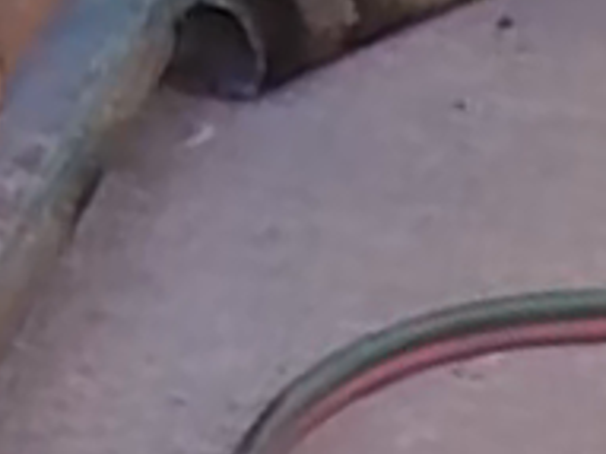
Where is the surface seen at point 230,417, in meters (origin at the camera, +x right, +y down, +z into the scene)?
(-0.031, 0.081, 0.834)

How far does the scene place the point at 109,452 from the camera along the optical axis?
81.8 centimetres

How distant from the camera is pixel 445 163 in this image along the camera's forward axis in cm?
100.5

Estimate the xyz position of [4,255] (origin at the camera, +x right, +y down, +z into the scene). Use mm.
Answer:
(-129, 12, 848)

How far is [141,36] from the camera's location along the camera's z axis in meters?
1.024

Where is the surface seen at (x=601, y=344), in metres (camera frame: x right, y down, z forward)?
(0.131, 0.052, 0.868)

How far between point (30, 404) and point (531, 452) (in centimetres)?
21.4

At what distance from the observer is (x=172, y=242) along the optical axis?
0.949 m

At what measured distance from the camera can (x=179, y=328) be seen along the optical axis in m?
0.892

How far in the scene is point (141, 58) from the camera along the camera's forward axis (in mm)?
1015

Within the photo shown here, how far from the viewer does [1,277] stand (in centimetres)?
84.3

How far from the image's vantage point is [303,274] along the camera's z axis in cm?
92.9

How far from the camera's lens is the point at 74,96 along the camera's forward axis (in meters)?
0.956

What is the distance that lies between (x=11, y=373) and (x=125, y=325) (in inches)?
2.30
